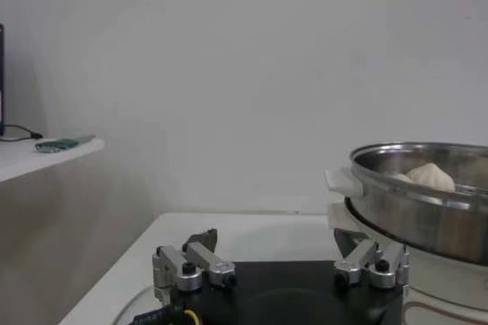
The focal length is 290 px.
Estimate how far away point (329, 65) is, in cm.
66.4
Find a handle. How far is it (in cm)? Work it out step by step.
Position in the image: (344, 183)
Opposite edges: (327, 182), (360, 182)
Size in the image = 360 - 327 = 33 px
Actual size ≈ 4.4 cm
Distance = focal length * actual size / size in the image = 290 * 4.4 / 33 = 38.7 cm
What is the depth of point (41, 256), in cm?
84.9
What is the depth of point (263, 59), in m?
0.671
